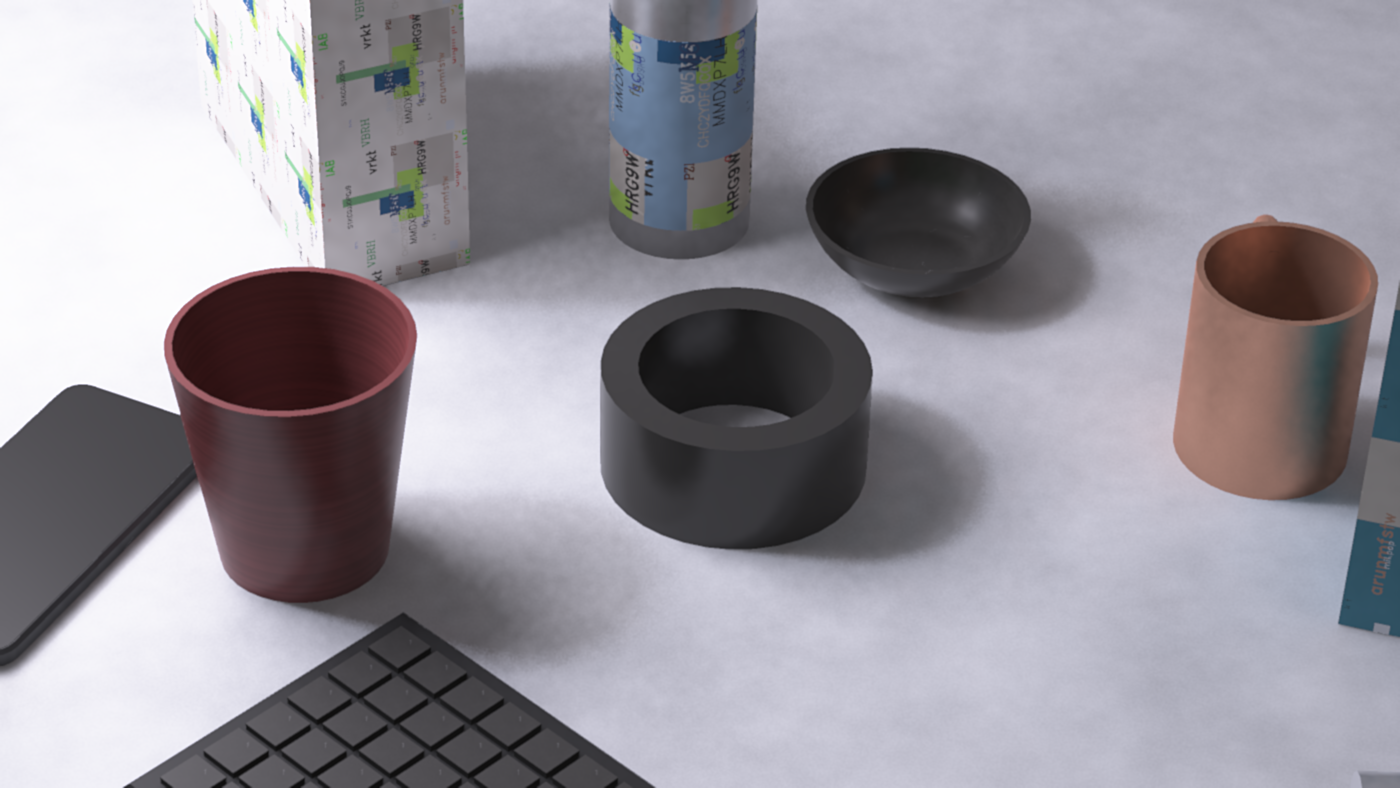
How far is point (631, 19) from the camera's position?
1.37 metres

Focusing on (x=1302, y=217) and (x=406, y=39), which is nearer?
(x=406, y=39)

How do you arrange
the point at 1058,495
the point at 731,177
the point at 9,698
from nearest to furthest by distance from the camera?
the point at 9,698
the point at 1058,495
the point at 731,177

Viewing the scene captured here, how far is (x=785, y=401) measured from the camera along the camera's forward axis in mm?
1343

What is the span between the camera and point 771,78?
1549mm

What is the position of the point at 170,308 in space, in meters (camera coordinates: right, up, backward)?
(-0.220, 0.036, -1.397)

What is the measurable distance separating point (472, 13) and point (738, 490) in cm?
41.1

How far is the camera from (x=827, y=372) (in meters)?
1.31

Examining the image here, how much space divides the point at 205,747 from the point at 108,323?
27.7 centimetres

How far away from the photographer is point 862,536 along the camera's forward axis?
1.29 meters

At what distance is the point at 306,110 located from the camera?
1.36 metres

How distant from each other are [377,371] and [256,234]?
0.21 metres

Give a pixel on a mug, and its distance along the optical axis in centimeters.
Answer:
(1271, 373), 127.4 centimeters

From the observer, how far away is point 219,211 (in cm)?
145.4

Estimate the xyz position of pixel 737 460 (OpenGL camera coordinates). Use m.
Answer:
(0.014, -0.025, -1.254)

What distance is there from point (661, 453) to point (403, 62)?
0.21m

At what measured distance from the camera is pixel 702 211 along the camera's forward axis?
4.656 ft

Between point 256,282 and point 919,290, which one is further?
point 919,290

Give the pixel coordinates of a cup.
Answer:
(301, 467)
